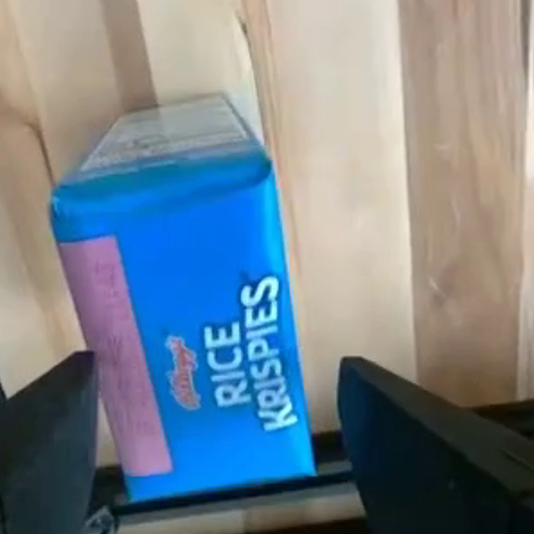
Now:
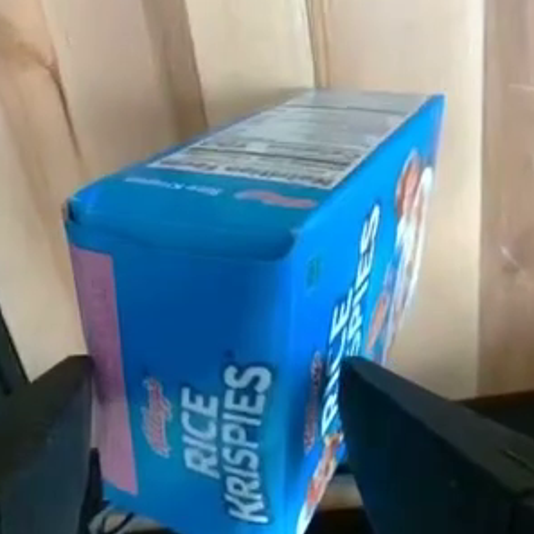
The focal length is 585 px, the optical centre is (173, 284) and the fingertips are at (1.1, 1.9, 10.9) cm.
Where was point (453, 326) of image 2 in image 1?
[394, 353]
